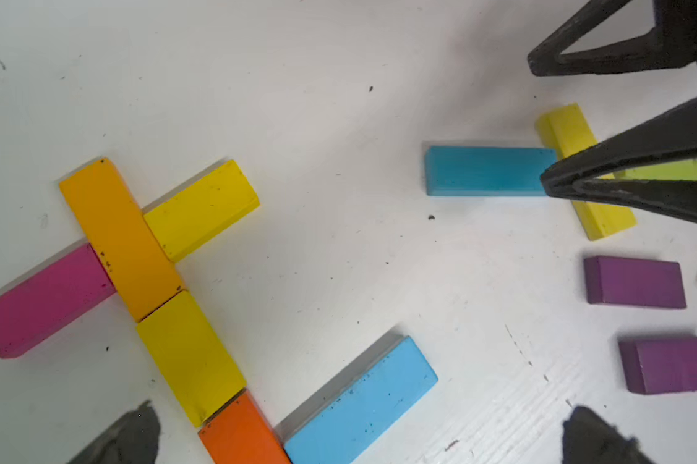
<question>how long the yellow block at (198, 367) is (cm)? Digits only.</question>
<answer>6.0</answer>
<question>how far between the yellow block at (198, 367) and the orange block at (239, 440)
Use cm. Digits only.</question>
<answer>4.1</answer>
